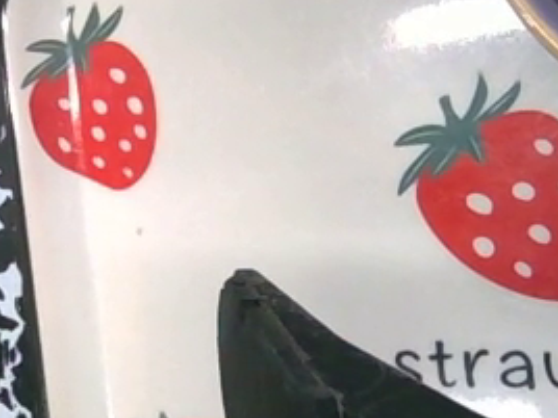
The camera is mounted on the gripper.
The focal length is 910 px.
what depth is the spot at x=3, y=119 at
Measure in inches. Answer: About 12.8in.
6in — is the spot at x=388, y=90 closer than that to the camera? Answer yes or no. Answer: No.
How far apart, point to point, are the spot at x=305, y=111 and the spot at x=209, y=375 in inches? Answer: About 3.7in.
How far off is the spot at x=128, y=125 from whoever took this picture in inches? Answer: About 12.0in.
How far away from the viewer does the spot at x=305, y=111 sit in inches? Answer: About 11.2in.
Would you say the spot at x=350, y=190 sits under 20in away from the camera? Answer yes or no. Answer: Yes.
